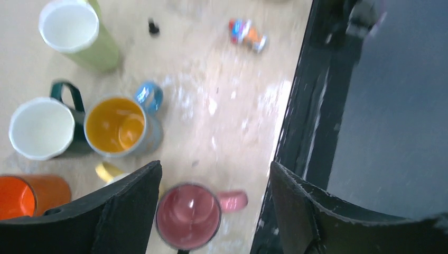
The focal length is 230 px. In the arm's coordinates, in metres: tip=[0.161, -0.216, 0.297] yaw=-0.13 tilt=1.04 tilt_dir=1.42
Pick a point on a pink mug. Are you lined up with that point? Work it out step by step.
Pink mug: at (188, 215)
Spot straight below the gripper: (214, 171)
Gap right in the image ≈ -0.043 m
Gap up in the image ≈ -0.076 m
Image right, in the arm's axes = (cos(yaw), sin(yaw)) = (cos(-0.13), sin(-0.13)) = (0.992, -0.130)
Image up, in the arm's axes = (-sin(yaw), cos(yaw)) = (0.130, 0.992)
Move = gap right × image right + gap up × image up = -0.043 × (0.992, -0.130) + (-0.076) × (0.130, 0.992) = (-0.053, -0.070) m
New position = tip + move = (0.161, -0.216) + (-0.053, -0.070) = (0.108, -0.286) m
Distance to move = √((-0.053)² + (-0.070)²) = 0.088 m
Lined up (within 0.02 m)? 0.088 ≥ 0.02, so no
